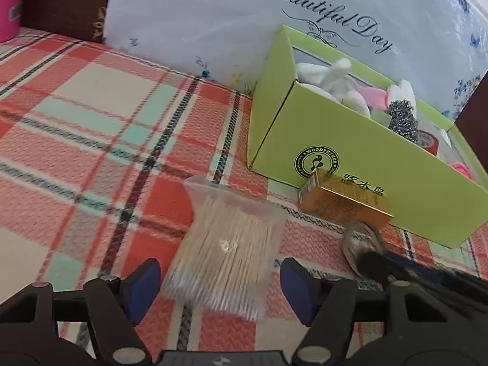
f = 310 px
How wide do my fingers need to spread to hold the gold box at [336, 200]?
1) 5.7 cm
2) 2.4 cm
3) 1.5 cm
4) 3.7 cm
4

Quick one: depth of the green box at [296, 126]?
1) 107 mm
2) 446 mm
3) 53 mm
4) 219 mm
4

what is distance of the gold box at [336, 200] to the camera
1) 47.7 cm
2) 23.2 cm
2

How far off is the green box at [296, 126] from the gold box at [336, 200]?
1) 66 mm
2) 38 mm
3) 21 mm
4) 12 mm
1

